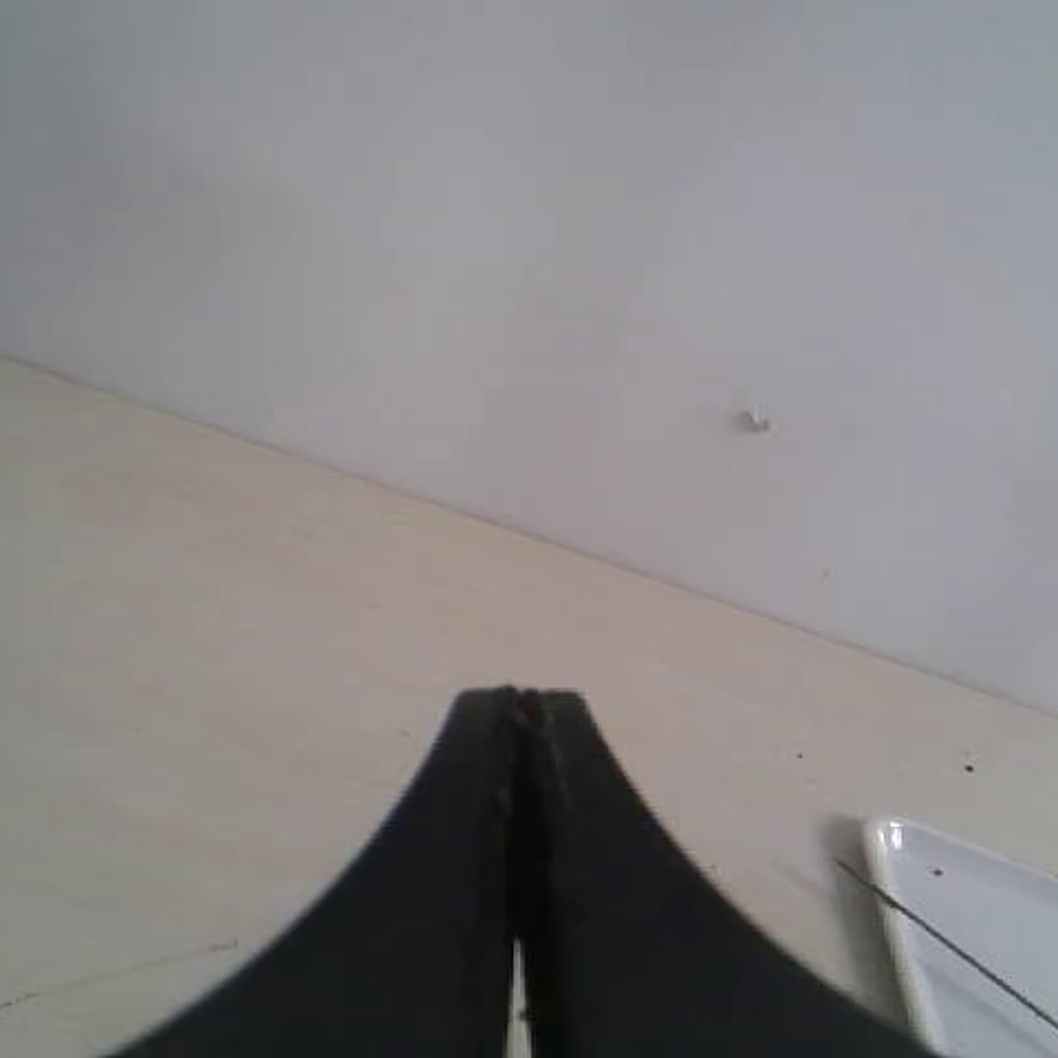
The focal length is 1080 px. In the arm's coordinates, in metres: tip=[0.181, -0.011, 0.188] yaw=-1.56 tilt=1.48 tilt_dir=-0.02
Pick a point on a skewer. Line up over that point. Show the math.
Skewer: pixel (962, 953)
Going straight down, the gripper lands: below the image
Error right in the image ≈ 0.282 m
Error up in the image ≈ 0.245 m
Image right, in the arm's axes = (cos(yaw), sin(yaw)) = (cos(-1.56), sin(-1.56)) = (0.011, -1.000)
Image up, in the arm's axes = (-sin(yaw), cos(yaw)) = (1.000, 0.011)
Move = error right * image right + error up * image up = 0.282 * (0.011, -1.000) + 0.245 * (1.000, 0.011) = (0.248, -0.279) m
Goal = tip + move = (0.181, -0.011) + (0.248, -0.279) = (0.429, -0.290) m
Distance to move = sqrt(0.248^2 + (-0.279)^2) = 0.373 m
Already lined up (within 0.02 m)? 0.373 >= 0.02, so no
